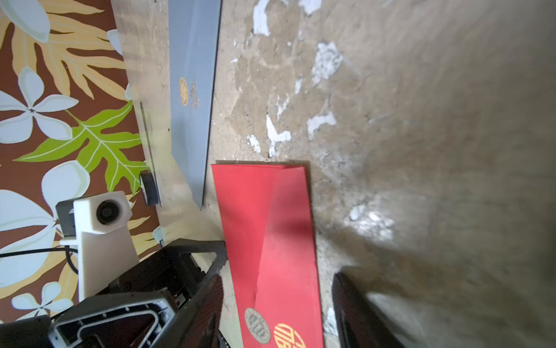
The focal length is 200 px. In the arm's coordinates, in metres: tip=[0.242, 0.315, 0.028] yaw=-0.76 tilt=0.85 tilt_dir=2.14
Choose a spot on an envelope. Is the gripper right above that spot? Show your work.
Envelope: pixel (270, 241)
Going straight down, the gripper lands at: (305, 264)
Gap right in the picture: about -0.028 m
Gap up in the picture: about 0.000 m
Picture right, in the arm's axes = (cos(yaw), sin(yaw)) = (cos(-0.76), sin(-0.76)) = (0.725, -0.689)
Picture up, in the arm's axes = (-sin(yaw), cos(yaw)) = (0.689, 0.725)
Move = gap right * picture right + gap up * picture up = -0.028 * (0.725, -0.689) + 0.000 * (0.689, 0.725) = (-0.020, 0.019) m
Target = tip + move = (0.242, 0.315) + (-0.020, 0.019) = (0.222, 0.334) m
Length of the move = sqrt((-0.020)^2 + 0.019^2) = 0.028 m
Lined up (within 0.02 m)? 0.028 >= 0.02, so no
